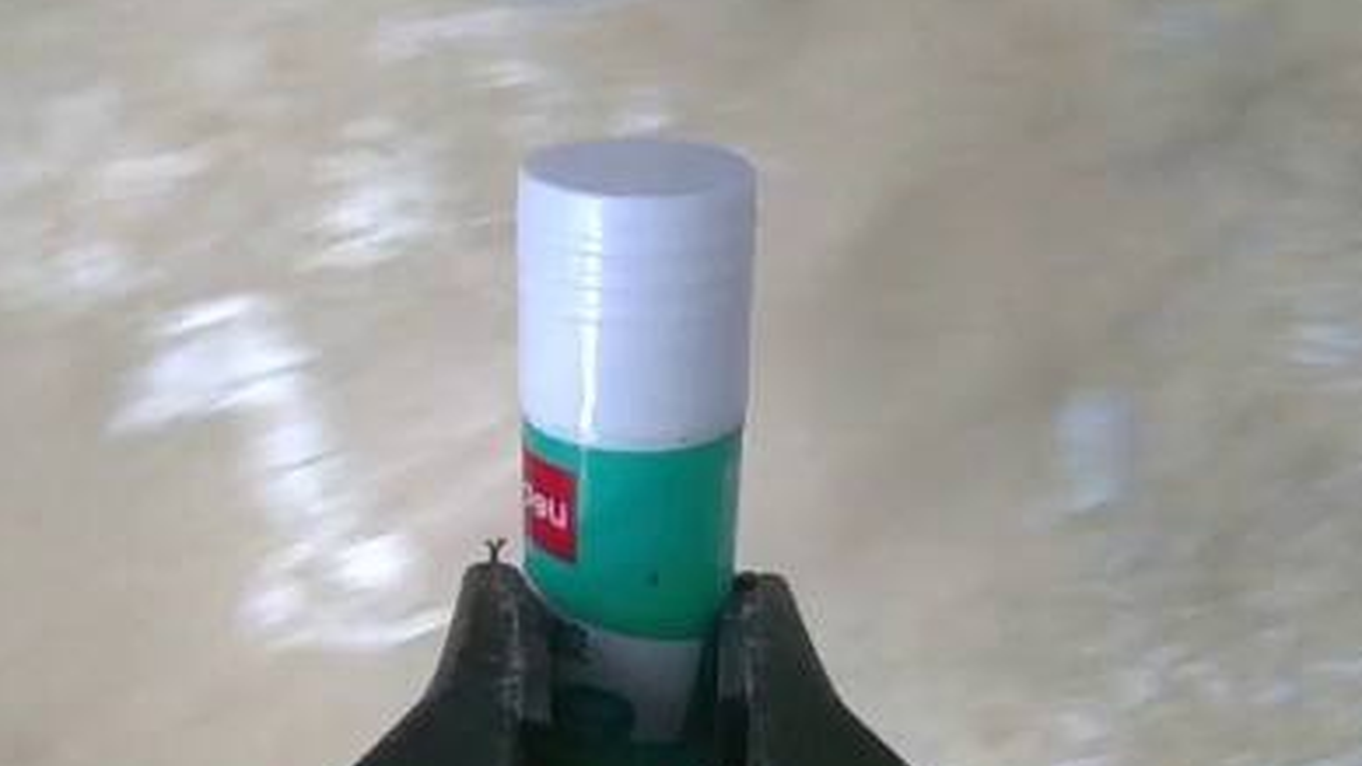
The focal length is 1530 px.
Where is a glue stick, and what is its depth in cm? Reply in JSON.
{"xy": [635, 204], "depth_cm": 11.7}
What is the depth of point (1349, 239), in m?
0.176
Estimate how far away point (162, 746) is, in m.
0.254
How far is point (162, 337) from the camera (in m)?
0.227
